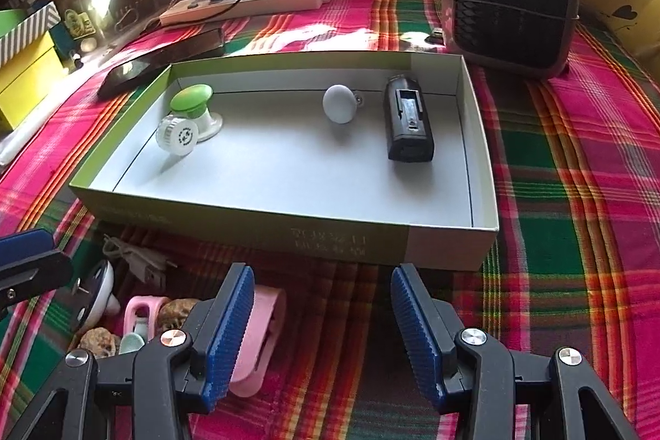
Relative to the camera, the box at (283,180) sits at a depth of 8 in.
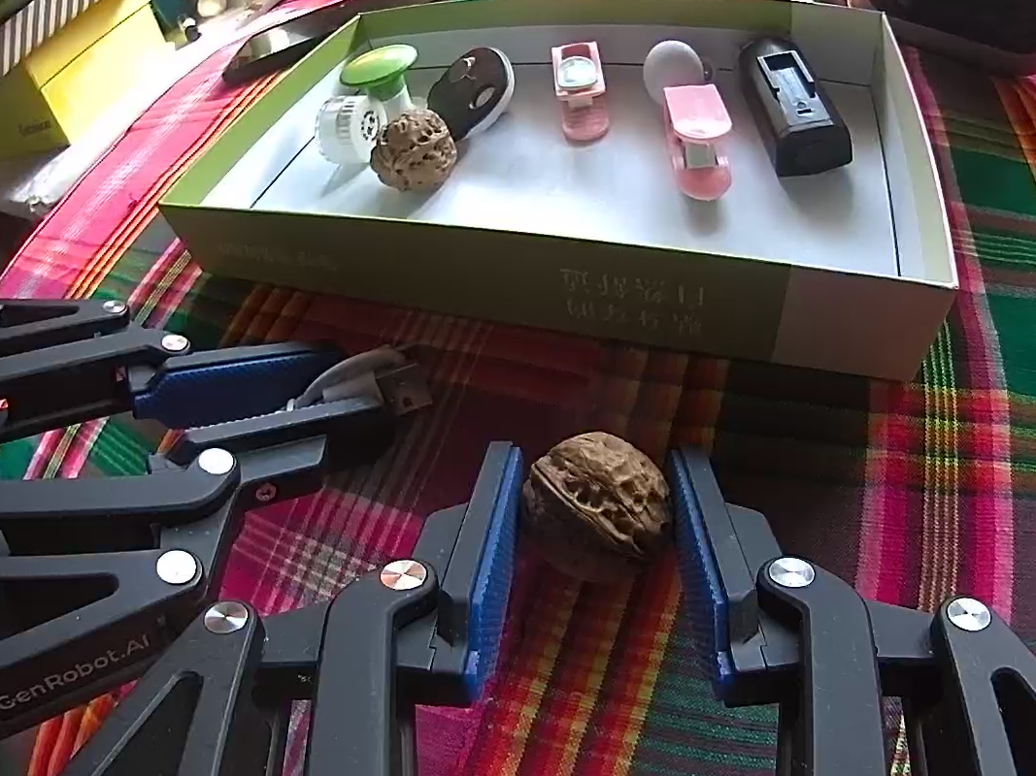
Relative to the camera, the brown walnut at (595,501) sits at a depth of 4 in.
